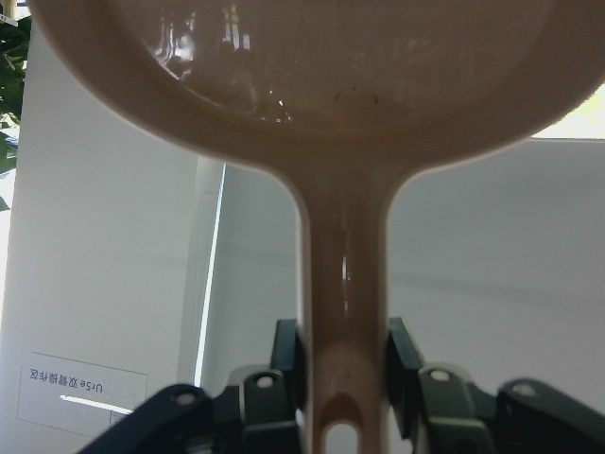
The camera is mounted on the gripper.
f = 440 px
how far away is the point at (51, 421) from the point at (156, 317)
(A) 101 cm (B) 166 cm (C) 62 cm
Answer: (C)
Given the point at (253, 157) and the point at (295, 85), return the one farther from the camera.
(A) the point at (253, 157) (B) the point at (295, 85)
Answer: (B)
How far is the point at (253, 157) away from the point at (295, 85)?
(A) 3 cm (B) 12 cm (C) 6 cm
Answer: (C)
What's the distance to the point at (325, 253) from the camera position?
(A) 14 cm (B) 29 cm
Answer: (A)
